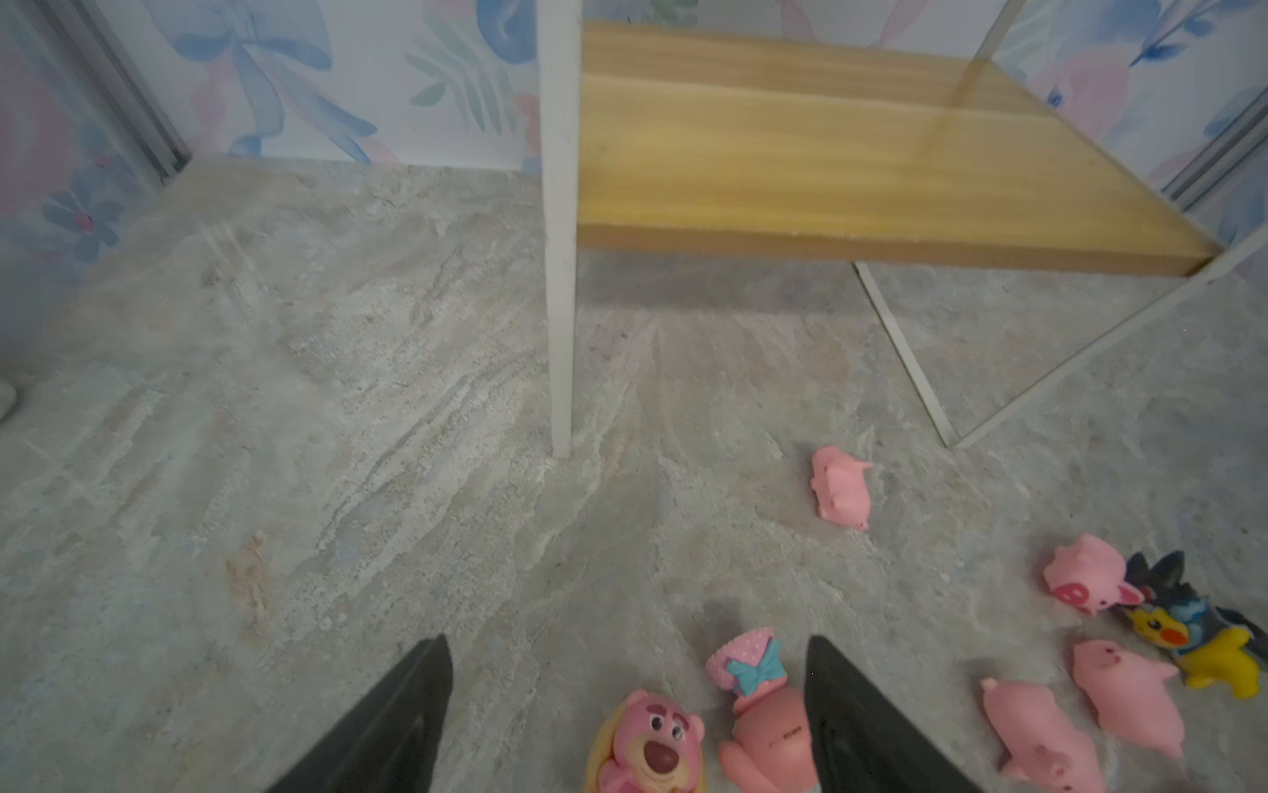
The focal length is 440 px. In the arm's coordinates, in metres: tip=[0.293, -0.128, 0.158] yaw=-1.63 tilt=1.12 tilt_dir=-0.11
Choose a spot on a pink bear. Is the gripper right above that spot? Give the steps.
Pink bear: pixel (647, 749)
Going straight down, the gripper lands at: (594, 713)
Error right in the picture ≈ 0.021 m
Error up in the picture ≈ -0.014 m
Picture right, in the arm's axes = (cos(yaw), sin(yaw)) = (cos(-1.63), sin(-1.63)) = (-0.059, -0.998)
Picture up, in the arm's axes = (-sin(yaw), cos(yaw)) = (0.998, -0.059)
Move = error right * picture right + error up * picture up = 0.021 * (-0.059, -0.998) + (-0.014) * (0.998, -0.059) = (-0.015, -0.020) m
Target = tip + move = (0.293, -0.128) + (-0.015, -0.020) = (0.278, -0.148) m
Length of the move = sqrt((-0.015)^2 + (-0.020)^2) = 0.025 m
Lined up (within 0.02 m)? 0.025 >= 0.02, so no
